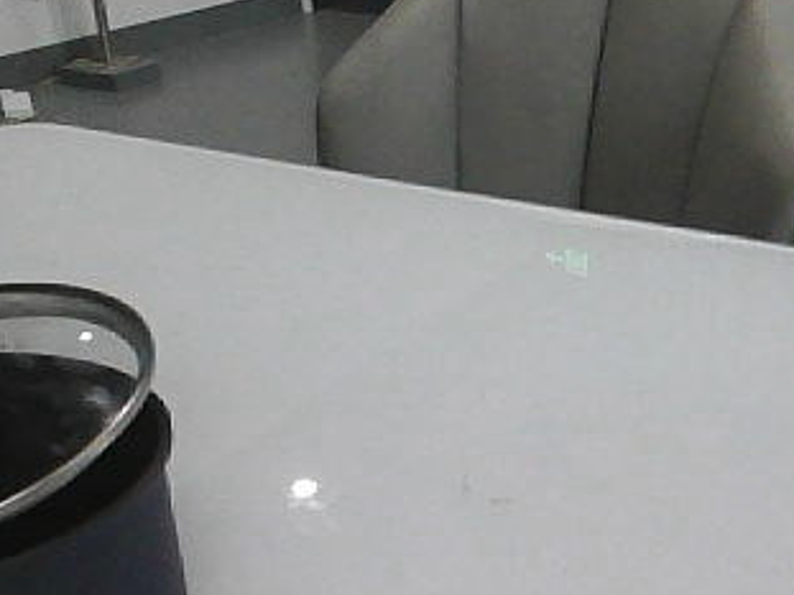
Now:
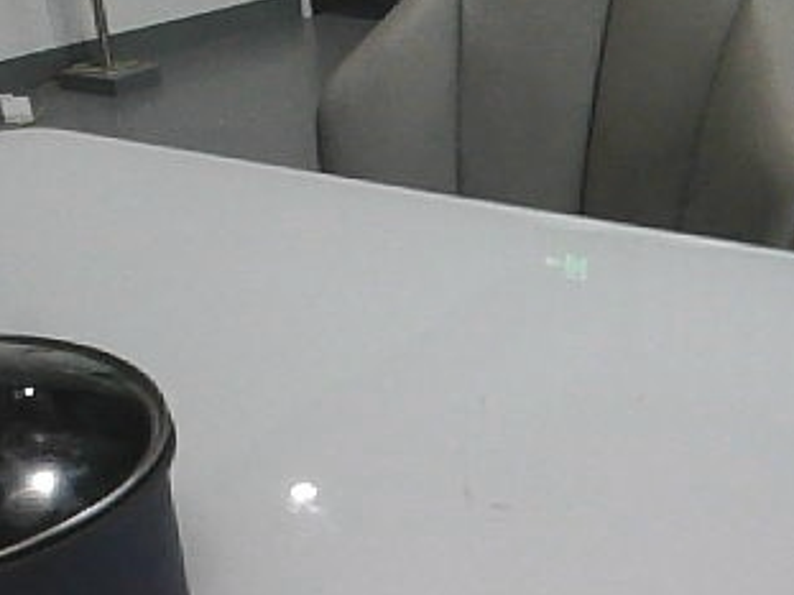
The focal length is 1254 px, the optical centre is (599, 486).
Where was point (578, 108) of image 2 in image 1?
[578, 103]
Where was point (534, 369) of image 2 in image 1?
[534, 364]
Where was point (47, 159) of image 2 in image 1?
[48, 154]
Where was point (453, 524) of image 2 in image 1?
[452, 520]
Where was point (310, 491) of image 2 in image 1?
[310, 487]
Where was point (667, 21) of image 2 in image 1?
[668, 16]
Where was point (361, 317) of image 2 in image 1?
[360, 313]
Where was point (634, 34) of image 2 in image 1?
[634, 28]
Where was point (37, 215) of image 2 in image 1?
[35, 210]
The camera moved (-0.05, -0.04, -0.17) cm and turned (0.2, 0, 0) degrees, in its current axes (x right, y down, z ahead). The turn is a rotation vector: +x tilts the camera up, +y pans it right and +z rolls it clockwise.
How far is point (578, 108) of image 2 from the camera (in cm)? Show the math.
Same point in image 1: (578, 103)
Lens distortion: small
With the camera's turn undone = (578, 103) rotated by (-0.2, 0, 0) degrees = (578, 108)
Parallax in x = 578 − 578 = 0 px, too small to triangulate
Depth by eye ≈ 123.8 cm
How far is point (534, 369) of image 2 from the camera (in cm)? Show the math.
Same point in image 1: (534, 364)
Lens distortion: small
With the camera's turn undone = (534, 364) rotated by (-0.2, 0, 0) degrees = (534, 368)
Parallax in y = 368 − 369 = -1 px, too small to triangulate
Depth by eye ≈ 72.7 cm
